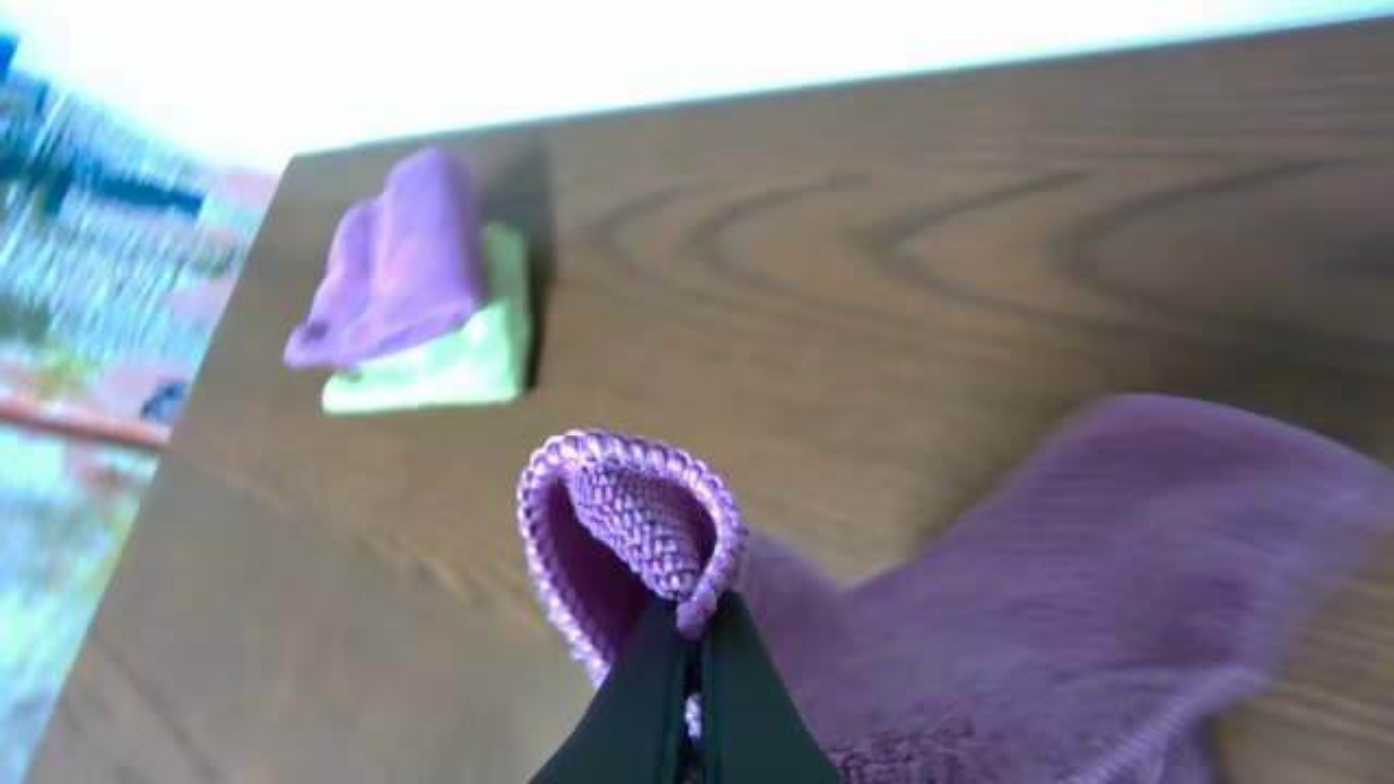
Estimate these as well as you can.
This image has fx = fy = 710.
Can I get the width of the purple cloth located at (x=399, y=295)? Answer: 17.1 cm.
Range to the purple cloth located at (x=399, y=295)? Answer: 46.9 cm.
